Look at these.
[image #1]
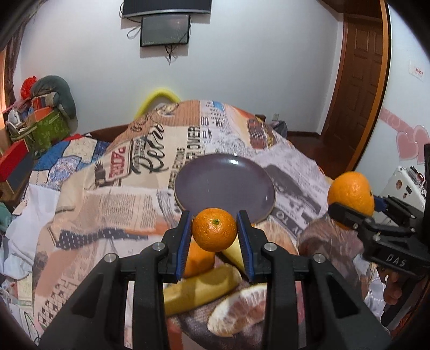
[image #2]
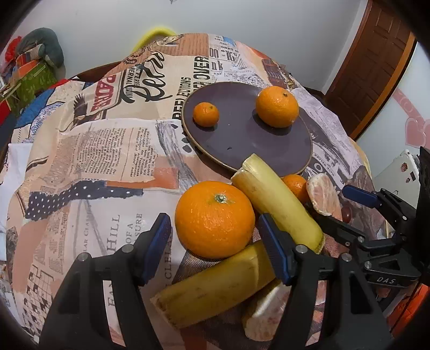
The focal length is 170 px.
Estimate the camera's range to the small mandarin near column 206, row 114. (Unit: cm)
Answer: 19 cm
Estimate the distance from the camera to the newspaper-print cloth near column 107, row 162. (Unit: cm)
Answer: 15 cm
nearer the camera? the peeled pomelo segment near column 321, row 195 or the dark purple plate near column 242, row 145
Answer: the peeled pomelo segment
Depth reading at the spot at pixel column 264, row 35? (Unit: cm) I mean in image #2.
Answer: 108 cm
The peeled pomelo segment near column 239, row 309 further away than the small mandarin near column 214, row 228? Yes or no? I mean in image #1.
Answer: yes
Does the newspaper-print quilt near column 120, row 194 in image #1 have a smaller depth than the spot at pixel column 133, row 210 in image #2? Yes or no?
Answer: no
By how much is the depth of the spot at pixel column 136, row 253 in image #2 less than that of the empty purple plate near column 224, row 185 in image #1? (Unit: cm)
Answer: 26 cm
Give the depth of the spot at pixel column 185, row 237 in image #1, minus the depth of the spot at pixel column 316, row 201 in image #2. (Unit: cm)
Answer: -3 cm
